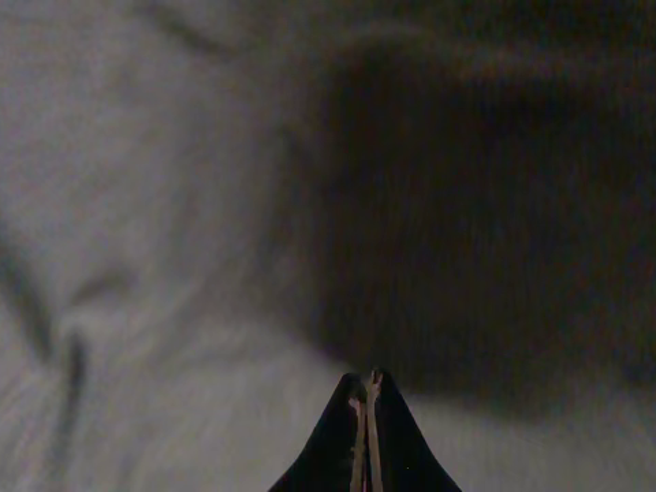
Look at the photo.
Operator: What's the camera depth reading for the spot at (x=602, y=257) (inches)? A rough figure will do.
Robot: 3
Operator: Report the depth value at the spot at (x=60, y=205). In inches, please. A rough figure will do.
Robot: 5
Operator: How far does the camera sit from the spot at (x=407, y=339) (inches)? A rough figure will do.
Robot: 4
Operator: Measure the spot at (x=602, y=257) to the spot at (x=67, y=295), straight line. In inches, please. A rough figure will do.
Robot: 5
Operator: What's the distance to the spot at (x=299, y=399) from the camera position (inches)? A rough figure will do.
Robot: 4
